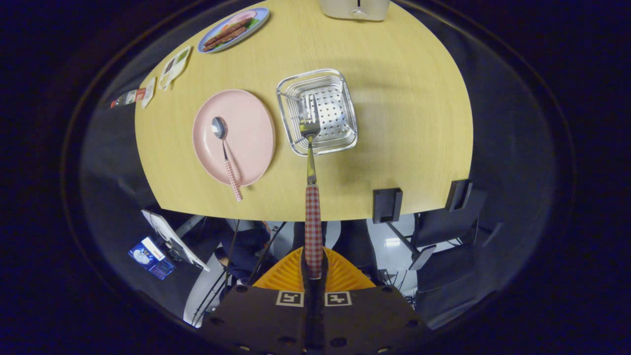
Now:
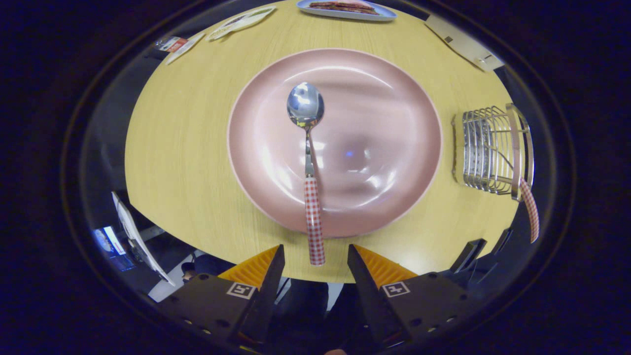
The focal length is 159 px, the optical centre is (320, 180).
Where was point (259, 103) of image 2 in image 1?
[203, 133]
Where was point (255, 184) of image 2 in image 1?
[213, 168]
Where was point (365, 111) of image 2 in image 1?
[240, 121]
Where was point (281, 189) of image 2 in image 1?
[223, 167]
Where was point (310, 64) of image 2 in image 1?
[213, 106]
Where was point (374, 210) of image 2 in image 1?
[257, 168]
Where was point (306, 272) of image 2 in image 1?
[252, 209]
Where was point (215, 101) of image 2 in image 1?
[188, 134]
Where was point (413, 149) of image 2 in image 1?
[266, 132]
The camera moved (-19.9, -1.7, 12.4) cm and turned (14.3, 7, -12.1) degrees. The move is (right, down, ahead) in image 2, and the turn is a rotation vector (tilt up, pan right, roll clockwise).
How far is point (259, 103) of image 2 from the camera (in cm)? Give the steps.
Match in image 1: (203, 133)
Lens distortion: too large to triangulate
Depth: about 13.2 cm
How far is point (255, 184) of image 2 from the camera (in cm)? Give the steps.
Match in image 1: (213, 168)
Lens distortion: too large to triangulate
Depth: about 13.6 cm
